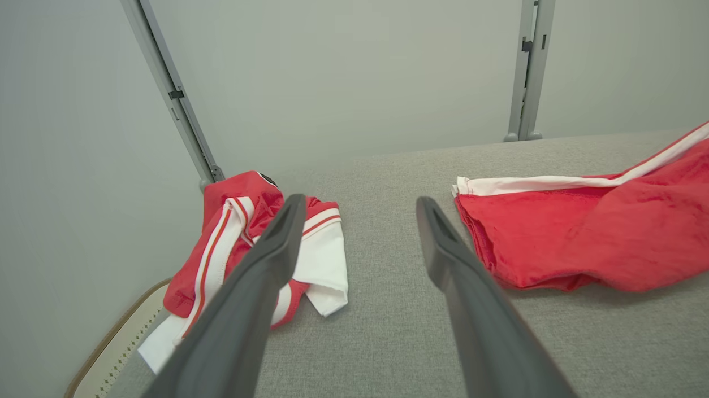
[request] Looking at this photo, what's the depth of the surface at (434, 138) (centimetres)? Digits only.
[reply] 84.9
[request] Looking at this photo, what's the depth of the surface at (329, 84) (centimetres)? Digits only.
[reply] 78.5
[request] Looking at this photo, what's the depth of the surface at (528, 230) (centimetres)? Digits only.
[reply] 26.9
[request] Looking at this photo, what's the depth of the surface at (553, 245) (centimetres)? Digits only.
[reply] 24.7
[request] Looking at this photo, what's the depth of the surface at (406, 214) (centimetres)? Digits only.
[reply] 34.0
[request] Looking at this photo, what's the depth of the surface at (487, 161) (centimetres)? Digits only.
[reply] 42.0
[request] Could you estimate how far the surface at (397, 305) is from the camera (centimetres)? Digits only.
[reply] 24.3
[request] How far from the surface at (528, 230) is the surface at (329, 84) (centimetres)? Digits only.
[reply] 67.5
